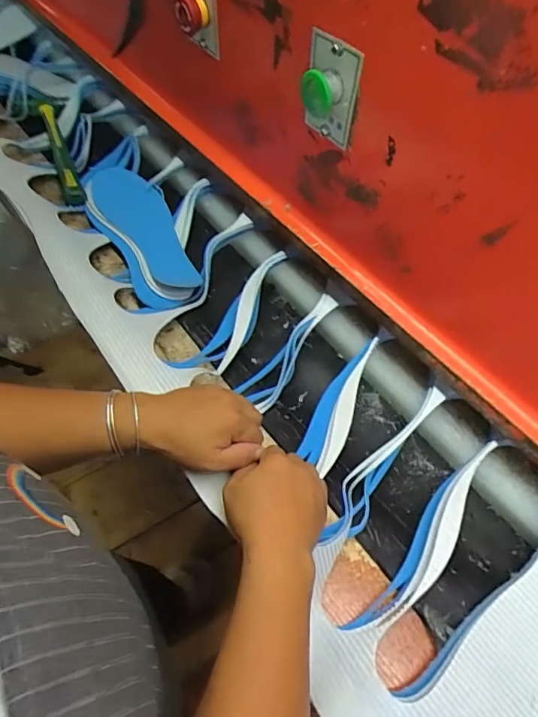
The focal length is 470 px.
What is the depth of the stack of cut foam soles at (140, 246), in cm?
66.1
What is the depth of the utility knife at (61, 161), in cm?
72.0
